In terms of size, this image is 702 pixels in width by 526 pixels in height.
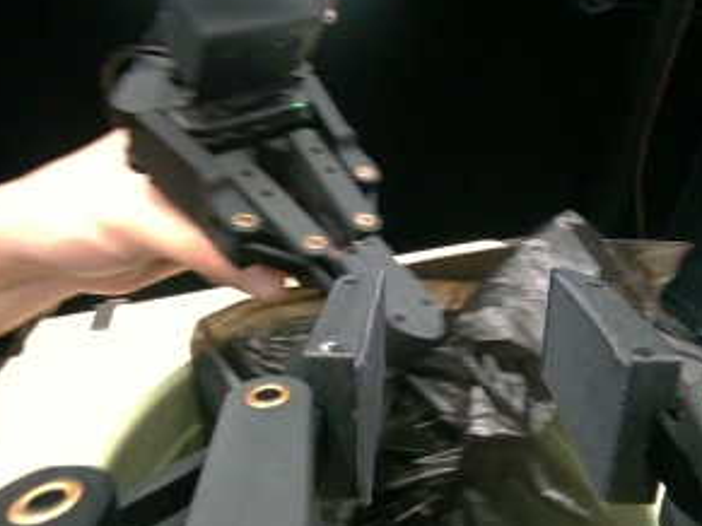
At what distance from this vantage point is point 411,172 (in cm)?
136.5

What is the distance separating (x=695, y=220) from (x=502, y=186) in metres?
0.561

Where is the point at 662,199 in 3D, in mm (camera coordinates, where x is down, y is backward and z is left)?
(-189, -1441, -913)

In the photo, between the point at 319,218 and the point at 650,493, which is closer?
the point at 650,493

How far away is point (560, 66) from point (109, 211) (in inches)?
54.31

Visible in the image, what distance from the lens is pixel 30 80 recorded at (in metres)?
1.047

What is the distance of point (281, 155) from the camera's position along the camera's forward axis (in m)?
0.202

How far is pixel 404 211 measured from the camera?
4.661ft

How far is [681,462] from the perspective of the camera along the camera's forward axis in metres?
0.057

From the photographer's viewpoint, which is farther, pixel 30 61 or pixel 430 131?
pixel 430 131

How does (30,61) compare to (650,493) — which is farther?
(30,61)

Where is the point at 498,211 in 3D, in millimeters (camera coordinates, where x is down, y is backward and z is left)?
(-154, -1513, -436)

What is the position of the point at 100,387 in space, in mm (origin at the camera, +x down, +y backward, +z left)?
(114, -507, 227)

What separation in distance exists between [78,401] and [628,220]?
5.058 ft

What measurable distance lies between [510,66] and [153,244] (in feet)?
4.210

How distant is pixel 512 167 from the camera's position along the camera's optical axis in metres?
1.448

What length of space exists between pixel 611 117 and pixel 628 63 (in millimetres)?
145

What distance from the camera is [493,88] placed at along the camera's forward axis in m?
1.305

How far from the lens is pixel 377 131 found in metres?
1.283

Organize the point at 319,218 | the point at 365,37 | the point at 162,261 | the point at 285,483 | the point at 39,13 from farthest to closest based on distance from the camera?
1. the point at 365,37
2. the point at 39,13
3. the point at 162,261
4. the point at 319,218
5. the point at 285,483

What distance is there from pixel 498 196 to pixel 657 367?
1489 mm

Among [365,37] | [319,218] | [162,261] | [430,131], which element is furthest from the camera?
[430,131]

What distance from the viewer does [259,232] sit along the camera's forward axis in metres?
0.171
